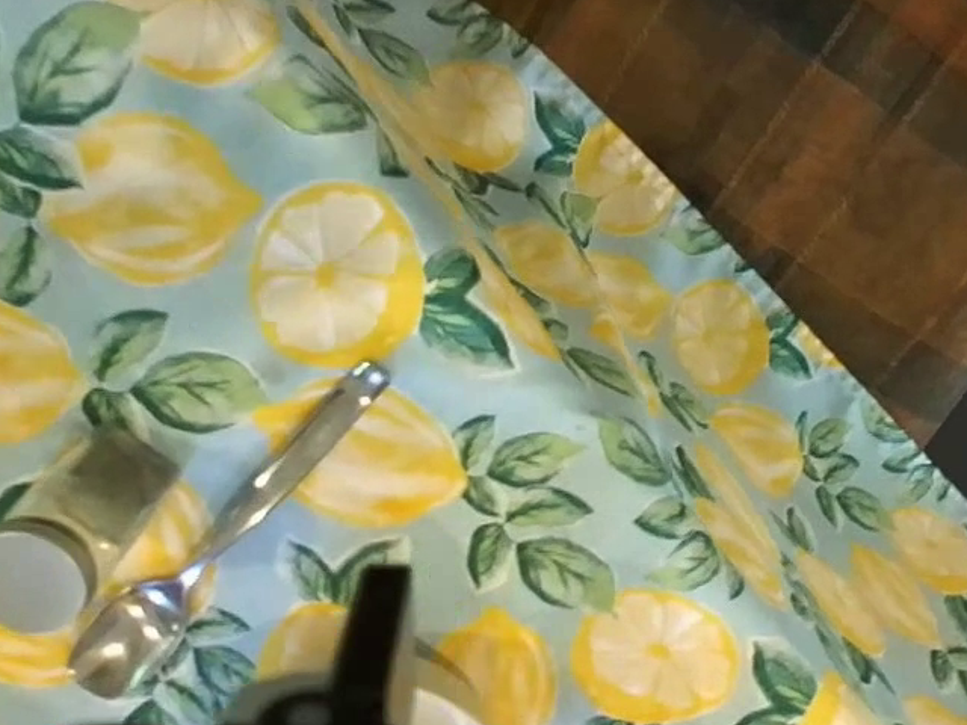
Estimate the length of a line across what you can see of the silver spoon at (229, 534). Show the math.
Physical size ~ 20.1 cm
Endpoints: (80, 684), (389, 375)
Size in pixels = sqrt((389 - 80)**2 + (684 - 375)**2) = 437 px
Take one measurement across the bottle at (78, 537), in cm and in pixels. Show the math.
Physical size ~ 4.1 cm
Endpoints: (26, 493), (114, 567)
Size in pixels = sqrt((114 - 26)**2 + (567 - 493)**2) = 115 px
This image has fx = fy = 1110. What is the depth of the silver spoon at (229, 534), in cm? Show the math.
Distance = focal length * physical size / size in pixels = 1110 * 20.1 / 437 = 51.1 cm
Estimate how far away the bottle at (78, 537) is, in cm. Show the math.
Distance = focal length * physical size / size in pixels = 1110 * 4.1 / 115 = 39.6 cm
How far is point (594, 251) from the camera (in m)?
0.70
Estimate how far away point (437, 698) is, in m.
0.46
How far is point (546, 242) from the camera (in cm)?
63.6
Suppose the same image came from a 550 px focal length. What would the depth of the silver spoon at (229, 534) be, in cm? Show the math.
Distance = focal length * physical size / size in pixels = 550 * 20.1 / 437 = 25.3 cm
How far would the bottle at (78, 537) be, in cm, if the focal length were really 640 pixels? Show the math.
Distance = focal length * physical size / size in pixels = 640 * 4.1 / 115 = 22.8 cm
